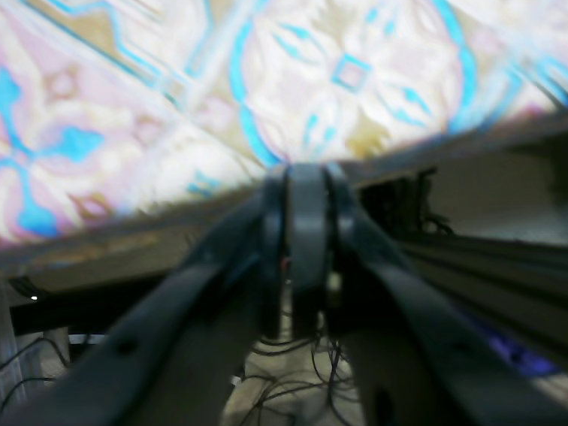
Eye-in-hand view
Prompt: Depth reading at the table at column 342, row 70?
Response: Roughly 5.8 inches

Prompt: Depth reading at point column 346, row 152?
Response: Roughly 5.8 inches

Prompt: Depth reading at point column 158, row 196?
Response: Roughly 5.9 inches

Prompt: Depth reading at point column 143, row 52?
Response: Roughly 6.0 inches

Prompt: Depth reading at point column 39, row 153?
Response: Roughly 6.0 inches

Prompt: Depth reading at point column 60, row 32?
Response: Roughly 6.0 inches

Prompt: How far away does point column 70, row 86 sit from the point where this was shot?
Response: Roughly 6.0 inches

